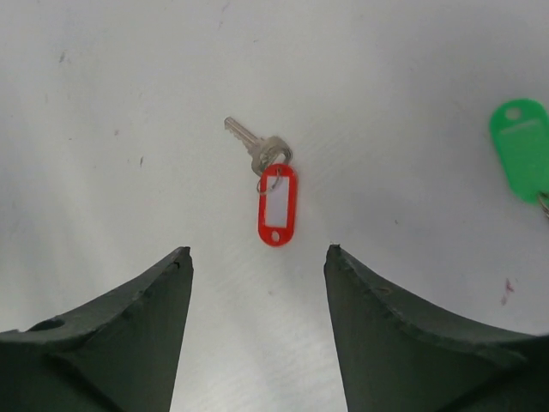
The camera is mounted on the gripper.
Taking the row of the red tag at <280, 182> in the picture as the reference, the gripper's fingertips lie below it.
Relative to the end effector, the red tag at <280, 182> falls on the right.
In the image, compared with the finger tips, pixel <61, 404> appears lower.
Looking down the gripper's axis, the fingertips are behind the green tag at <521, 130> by 50 mm.
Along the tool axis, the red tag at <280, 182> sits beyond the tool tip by 70 mm.
